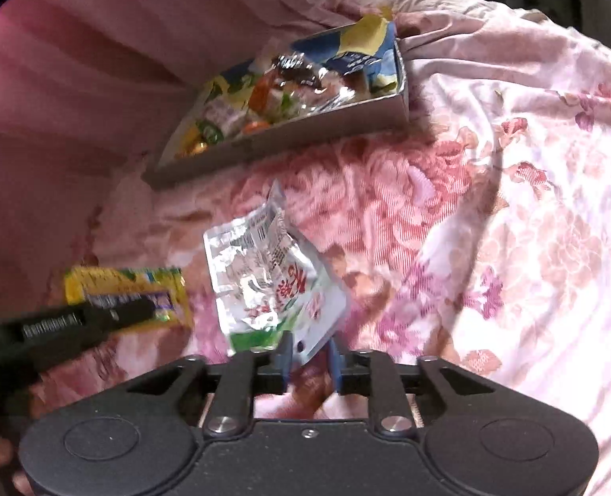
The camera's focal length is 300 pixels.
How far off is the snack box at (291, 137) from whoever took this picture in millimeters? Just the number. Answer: 280
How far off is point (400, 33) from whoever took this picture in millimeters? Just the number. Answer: 317
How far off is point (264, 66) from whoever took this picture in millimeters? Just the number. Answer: 305
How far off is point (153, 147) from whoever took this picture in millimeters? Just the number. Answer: 508
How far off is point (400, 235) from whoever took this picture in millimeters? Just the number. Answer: 204
